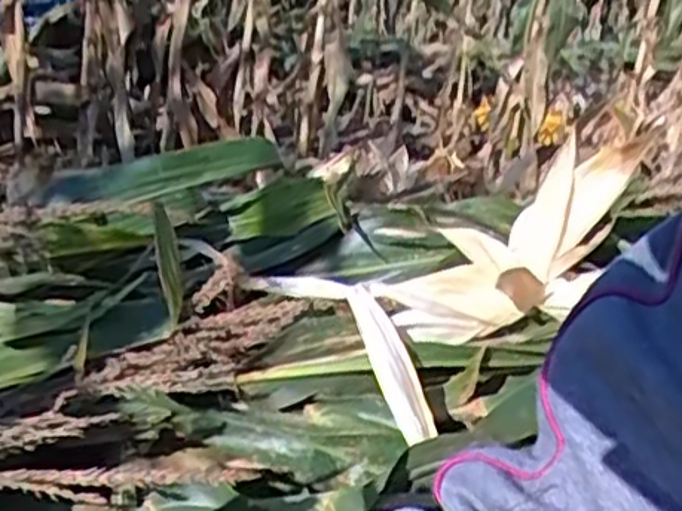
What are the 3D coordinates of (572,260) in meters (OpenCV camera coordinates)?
(0.264, 0.006, 1.035)

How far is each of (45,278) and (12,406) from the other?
189 mm

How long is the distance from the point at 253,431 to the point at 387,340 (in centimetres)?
17.2

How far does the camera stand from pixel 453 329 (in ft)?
3.306

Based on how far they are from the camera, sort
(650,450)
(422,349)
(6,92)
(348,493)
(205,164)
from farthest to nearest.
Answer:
1. (6,92)
2. (205,164)
3. (422,349)
4. (348,493)
5. (650,450)

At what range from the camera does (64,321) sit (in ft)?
2.951

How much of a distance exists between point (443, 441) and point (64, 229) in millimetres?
497

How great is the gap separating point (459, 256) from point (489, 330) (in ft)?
0.441

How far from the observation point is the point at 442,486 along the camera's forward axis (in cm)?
34.4

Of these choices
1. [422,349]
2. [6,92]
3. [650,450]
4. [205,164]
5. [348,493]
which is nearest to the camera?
[650,450]

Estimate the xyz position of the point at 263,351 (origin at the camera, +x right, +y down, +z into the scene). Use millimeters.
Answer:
(-83, 103, 959)

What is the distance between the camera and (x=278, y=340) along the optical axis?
0.973 meters

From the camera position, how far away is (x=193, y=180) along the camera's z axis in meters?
1.210

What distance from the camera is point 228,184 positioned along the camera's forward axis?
1.260 meters

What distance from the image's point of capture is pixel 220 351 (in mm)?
919

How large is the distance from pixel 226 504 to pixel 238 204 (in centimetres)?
54.3

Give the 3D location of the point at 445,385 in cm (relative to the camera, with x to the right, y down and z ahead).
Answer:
(11.8, 14.8, 102.2)

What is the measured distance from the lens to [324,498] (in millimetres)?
872

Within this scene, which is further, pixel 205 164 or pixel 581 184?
pixel 205 164

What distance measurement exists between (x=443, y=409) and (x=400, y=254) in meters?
0.235

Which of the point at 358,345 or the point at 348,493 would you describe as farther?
the point at 358,345

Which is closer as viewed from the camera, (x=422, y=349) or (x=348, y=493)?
(x=348, y=493)

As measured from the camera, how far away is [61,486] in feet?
2.439
